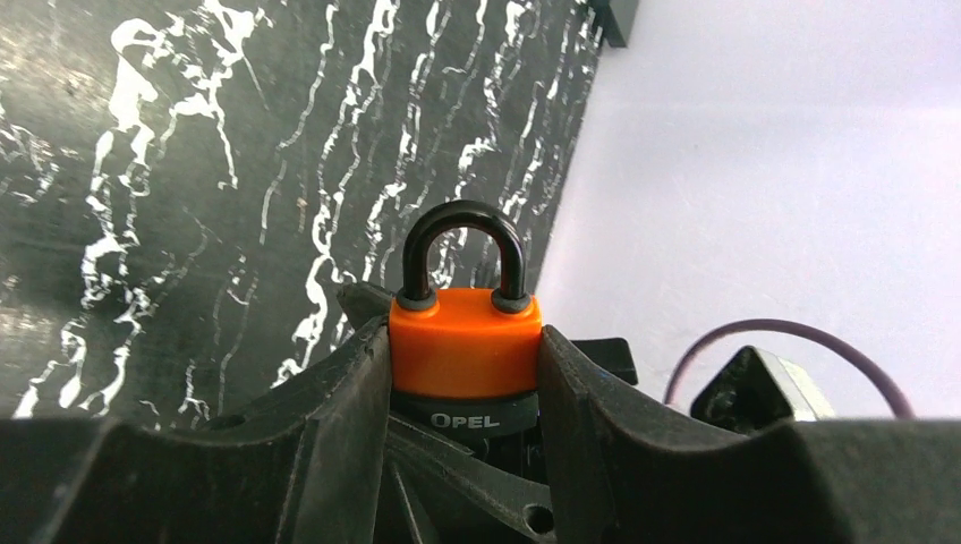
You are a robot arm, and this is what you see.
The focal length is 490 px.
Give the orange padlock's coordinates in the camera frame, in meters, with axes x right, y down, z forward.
[-0.002, 0.014, 0.130]
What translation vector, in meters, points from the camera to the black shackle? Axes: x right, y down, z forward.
[-0.003, -0.015, 0.123]
